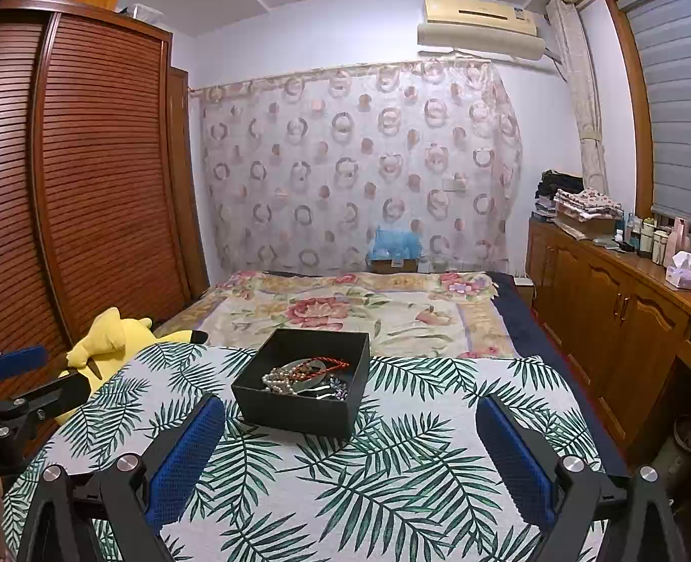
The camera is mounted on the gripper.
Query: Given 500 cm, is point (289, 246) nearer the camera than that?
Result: Yes
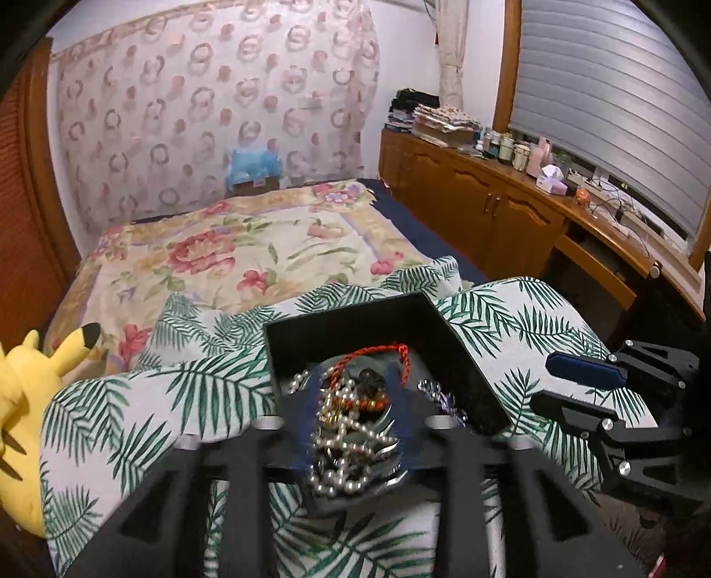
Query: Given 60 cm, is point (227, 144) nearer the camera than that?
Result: No
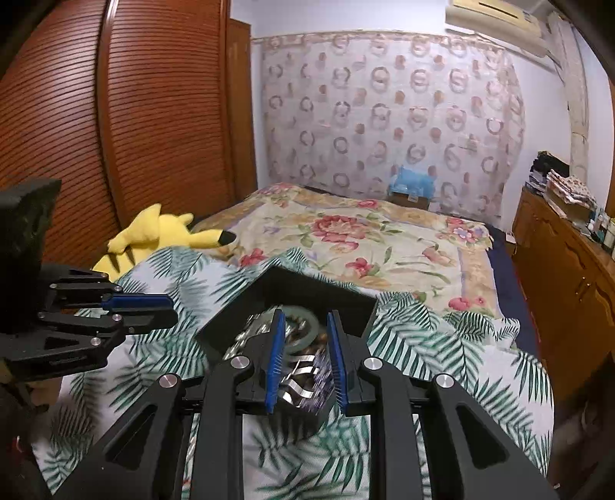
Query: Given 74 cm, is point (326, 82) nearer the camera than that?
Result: No
